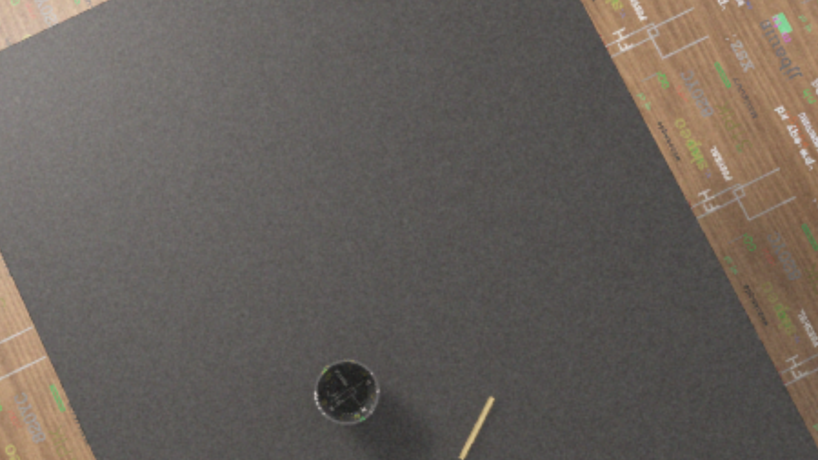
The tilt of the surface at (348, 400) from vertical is 88 deg.
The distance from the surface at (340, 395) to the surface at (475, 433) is 146 mm.
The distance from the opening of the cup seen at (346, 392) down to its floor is 67 mm.
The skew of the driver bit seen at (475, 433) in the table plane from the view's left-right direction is 63 deg.
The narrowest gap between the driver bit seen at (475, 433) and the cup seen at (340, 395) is 108 mm.
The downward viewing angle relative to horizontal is 81 deg.
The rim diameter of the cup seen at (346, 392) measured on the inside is 59 mm.
